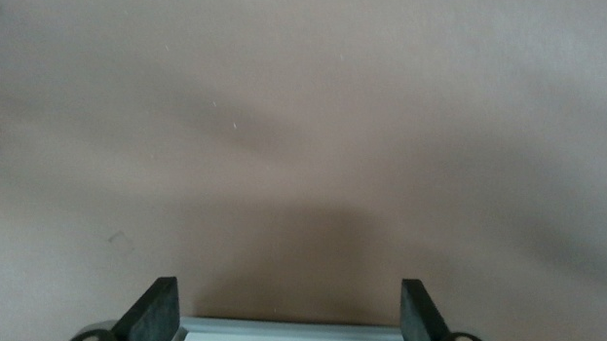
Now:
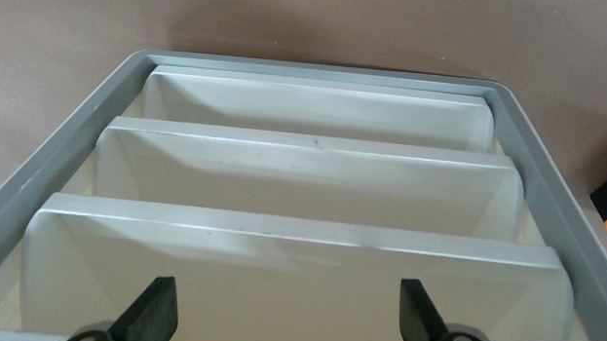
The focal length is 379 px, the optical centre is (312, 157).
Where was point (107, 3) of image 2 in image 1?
hidden
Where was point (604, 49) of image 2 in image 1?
[499, 308]
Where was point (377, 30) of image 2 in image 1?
[347, 301]
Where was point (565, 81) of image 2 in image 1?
[481, 328]
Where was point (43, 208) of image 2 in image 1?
out of view
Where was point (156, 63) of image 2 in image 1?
[187, 330]
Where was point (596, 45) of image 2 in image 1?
[494, 306]
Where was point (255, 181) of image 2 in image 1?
out of view
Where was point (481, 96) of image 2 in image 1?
out of view
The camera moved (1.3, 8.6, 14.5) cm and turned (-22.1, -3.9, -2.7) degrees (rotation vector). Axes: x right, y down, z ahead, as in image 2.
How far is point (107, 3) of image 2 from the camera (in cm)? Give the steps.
In image 1: hidden, so can't triangulate
Depth by eye ≈ 28.4 cm
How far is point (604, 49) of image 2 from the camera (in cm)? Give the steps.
In image 1: (499, 308)
Lens distortion: small
Without the rotation = (499, 308) rotated by (22.1, 3.9, 2.7) degrees = (513, 166)
Parallax in y = 166 − 49 = 117 px
Pixels from centre = 166 − 157 = 9 px
Depth = (focal length × move down − pixels from centre × move ahead) / parallax = (379 × 8.6 − 9 × 14.5) / 117 = (3259.4 − 130.5) / 117 = 3128.9 / 117 = 26.7 cm
